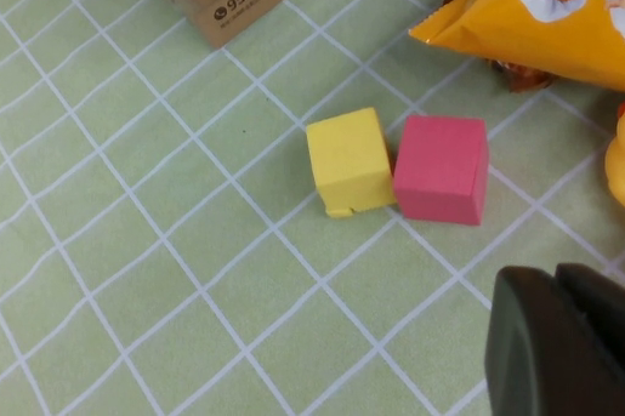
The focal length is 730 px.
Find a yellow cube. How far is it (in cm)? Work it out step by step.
Position in the image: (348, 148)
Edges: (338, 116), (362, 210)
Size in the image = sqrt((362 - 338)^2 + (210 - 116)^2) = 97 px
Physical size: about 4.8 cm
Depth = focal length * physical size / size in the image = 730 * 4.8 / 97 = 36.1 cm
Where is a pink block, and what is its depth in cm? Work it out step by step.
Position in the image: (442, 164)
Edges: (437, 219), (446, 116)
Size in the image = sqrt((446 - 437)^2 + (219 - 116)^2) = 103 px
Physical size: about 4.8 cm
Depth = focal length * physical size / size in the image = 730 * 4.8 / 103 = 34.0 cm
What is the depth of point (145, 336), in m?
0.367
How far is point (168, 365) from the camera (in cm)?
35.6
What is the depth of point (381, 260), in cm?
34.8
